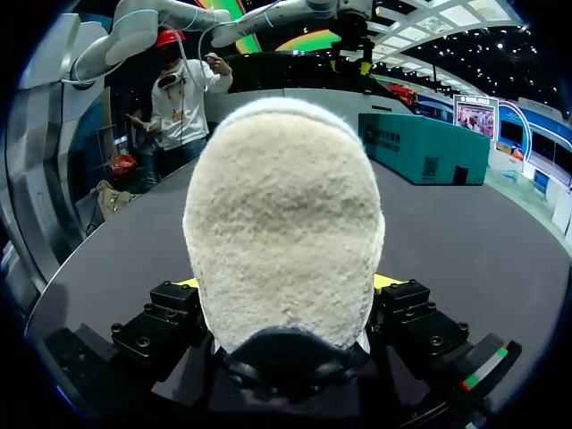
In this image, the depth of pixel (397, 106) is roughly 86.9 inches.
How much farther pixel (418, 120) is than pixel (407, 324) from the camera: 8.9 inches.
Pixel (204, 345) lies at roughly 2.4 inches from the camera.
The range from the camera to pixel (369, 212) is 1.6 inches.
